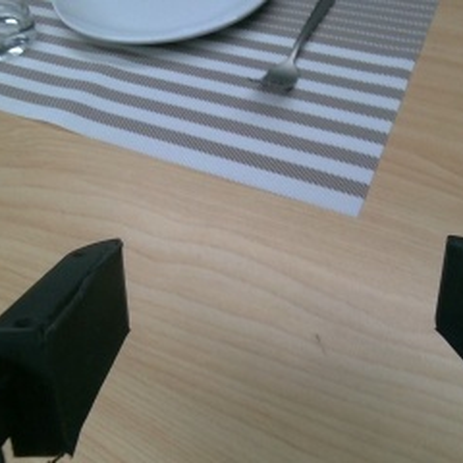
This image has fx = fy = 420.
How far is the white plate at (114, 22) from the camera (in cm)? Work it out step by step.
Actual size ≈ 14.1 cm
Edge pixels: (64, 22), (234, 22)
Size in the image = 234 - 64 = 170 px
Depth = focal length * actual size / size in the image = 420 * 14.1 / 170 = 34.8 cm
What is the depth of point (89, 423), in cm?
18.4
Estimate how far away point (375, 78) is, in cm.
29.8
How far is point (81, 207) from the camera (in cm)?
25.2
